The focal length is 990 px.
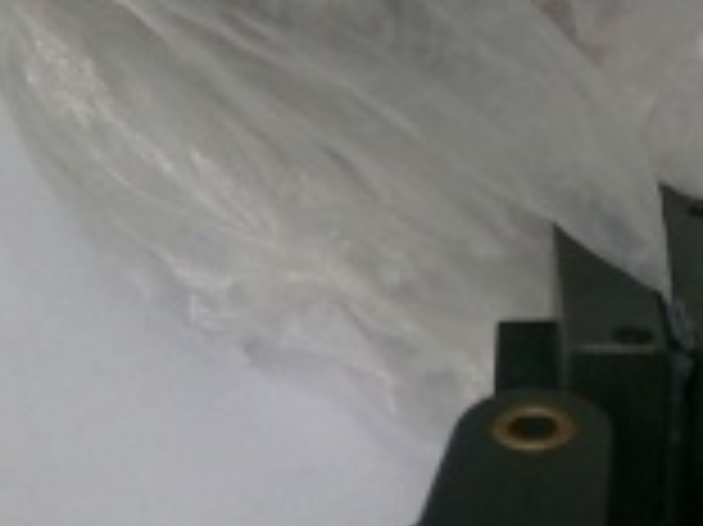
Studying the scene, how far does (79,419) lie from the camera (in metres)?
0.133

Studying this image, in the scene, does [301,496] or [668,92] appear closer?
[668,92]

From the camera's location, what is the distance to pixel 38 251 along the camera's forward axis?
0.146 metres

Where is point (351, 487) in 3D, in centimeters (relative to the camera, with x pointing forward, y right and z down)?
(11.1, 0.1, 2.4)

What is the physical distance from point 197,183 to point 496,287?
39 mm

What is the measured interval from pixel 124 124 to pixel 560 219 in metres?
0.059

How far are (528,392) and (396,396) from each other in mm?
30

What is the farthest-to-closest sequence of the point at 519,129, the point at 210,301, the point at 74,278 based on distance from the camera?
the point at 74,278 → the point at 210,301 → the point at 519,129

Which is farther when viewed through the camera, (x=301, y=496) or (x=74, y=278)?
(x=74, y=278)

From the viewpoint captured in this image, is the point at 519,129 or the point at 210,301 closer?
the point at 519,129

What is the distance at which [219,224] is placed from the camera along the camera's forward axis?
0.116m

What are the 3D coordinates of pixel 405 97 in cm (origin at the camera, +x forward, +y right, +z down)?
(10.1, 0.6, -1.7)

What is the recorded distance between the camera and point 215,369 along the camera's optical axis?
125 millimetres

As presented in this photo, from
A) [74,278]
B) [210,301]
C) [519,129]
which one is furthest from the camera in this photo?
[74,278]

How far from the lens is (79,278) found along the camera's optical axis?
0.458 ft

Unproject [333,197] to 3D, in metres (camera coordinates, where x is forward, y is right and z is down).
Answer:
(0.108, -0.002, -0.007)

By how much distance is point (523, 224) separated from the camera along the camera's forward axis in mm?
96

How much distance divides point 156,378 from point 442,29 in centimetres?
6.0

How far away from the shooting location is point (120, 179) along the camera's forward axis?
0.125m

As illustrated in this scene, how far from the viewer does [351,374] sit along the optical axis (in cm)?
10.4

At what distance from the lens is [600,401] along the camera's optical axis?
0.074m
